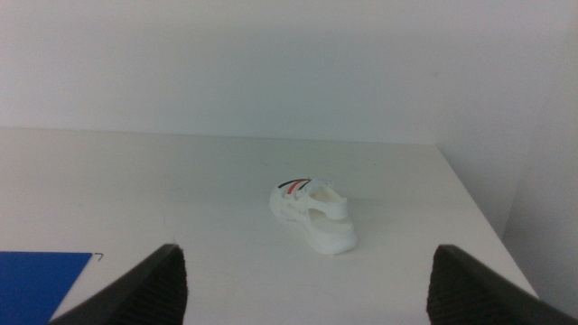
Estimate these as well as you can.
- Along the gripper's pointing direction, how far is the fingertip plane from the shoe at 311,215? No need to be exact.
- About 10 in.
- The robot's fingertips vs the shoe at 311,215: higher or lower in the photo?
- Lower.
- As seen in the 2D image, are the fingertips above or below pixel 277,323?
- Above.
